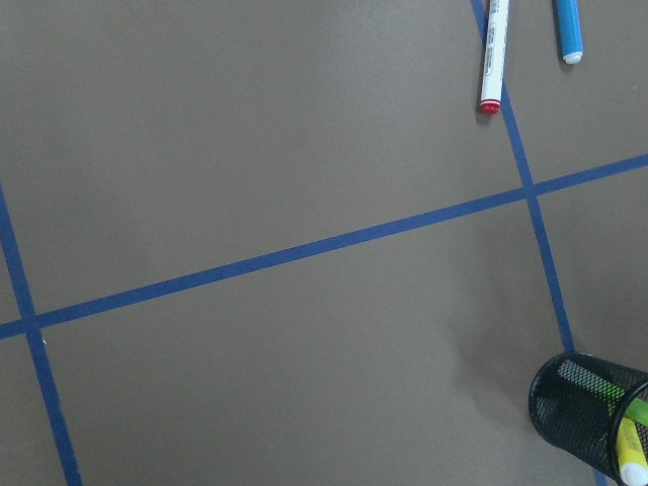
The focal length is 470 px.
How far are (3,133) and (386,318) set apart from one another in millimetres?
314

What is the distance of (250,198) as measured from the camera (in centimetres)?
36.0

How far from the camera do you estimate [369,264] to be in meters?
0.374

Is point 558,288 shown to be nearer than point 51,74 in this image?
No

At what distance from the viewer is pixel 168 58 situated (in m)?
0.354

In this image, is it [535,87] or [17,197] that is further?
[535,87]

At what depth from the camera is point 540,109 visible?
0.401 metres

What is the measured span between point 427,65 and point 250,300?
0.238m

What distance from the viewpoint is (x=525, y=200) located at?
1.301 ft

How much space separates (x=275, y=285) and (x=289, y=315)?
0.084 ft

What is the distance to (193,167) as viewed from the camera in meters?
0.354

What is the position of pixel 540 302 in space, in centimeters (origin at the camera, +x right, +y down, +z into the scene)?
(18.2, 4.8, 39.6)

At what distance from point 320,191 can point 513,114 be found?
0.179 m

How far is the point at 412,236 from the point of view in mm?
380

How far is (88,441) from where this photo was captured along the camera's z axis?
0.338 m

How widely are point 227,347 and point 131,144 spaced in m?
0.168

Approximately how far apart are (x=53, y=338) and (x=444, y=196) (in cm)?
31.6

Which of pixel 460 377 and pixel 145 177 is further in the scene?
pixel 460 377

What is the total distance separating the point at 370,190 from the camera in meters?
0.375

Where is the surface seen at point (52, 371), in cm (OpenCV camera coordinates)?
(-19.5, 9.0, 33.5)

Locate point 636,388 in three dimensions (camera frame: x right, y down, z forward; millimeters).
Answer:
(206, 94, 308)
